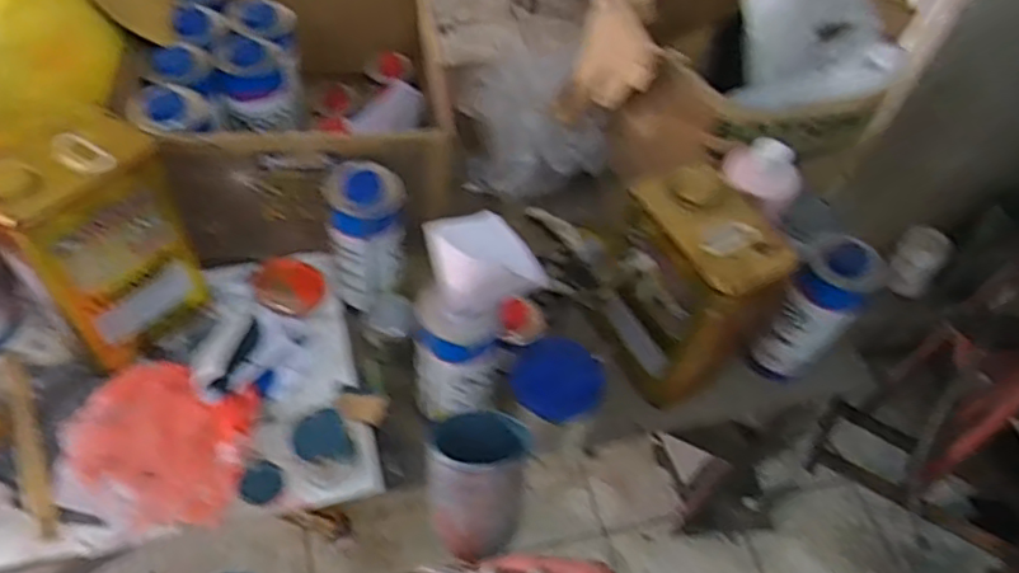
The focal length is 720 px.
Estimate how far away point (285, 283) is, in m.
0.94
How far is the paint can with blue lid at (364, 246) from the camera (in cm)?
88.4
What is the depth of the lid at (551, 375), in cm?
81.4
